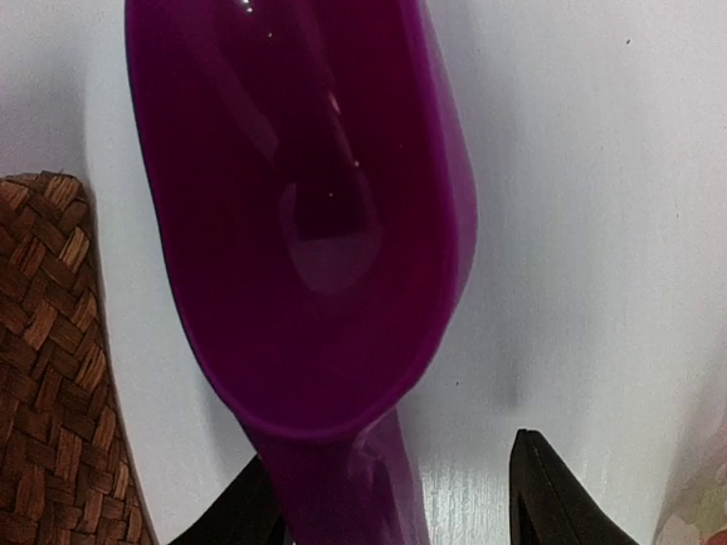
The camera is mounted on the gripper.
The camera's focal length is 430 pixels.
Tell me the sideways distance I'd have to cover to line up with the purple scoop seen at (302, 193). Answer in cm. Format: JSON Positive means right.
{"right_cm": -2.1}
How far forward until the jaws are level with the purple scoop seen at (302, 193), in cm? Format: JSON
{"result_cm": 3.7}
